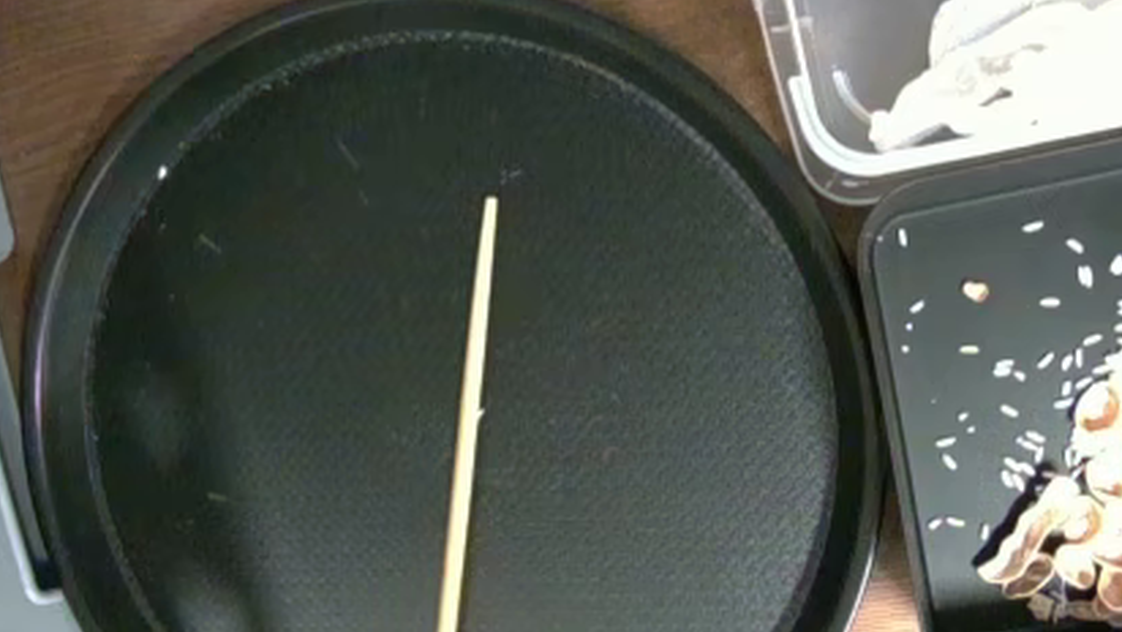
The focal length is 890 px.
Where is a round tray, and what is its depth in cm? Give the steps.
Position in the image: (257, 284)
Edges: (28, 426), (869, 409)
Span in the image = √((869 − 28)² + (426 − 409)²) = 841 px
Actual span ≈ 35.7 cm
Depth = focal length × actual span ÷ span in the image = 890 × 35.7 ÷ 841 = 37.8 cm
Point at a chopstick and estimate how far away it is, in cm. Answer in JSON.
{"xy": [486, 235], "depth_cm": 35.5}
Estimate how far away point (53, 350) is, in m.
0.384
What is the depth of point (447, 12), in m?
0.343
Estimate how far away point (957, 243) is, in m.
0.328
